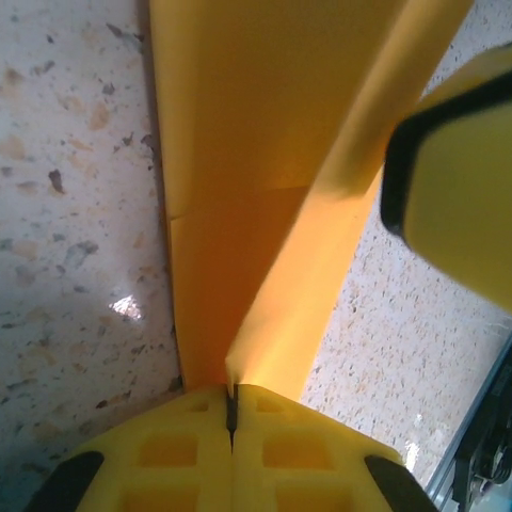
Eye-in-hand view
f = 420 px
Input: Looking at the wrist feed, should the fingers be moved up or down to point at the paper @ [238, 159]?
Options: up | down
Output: up
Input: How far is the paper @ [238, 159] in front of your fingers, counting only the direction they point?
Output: 0.014 metres
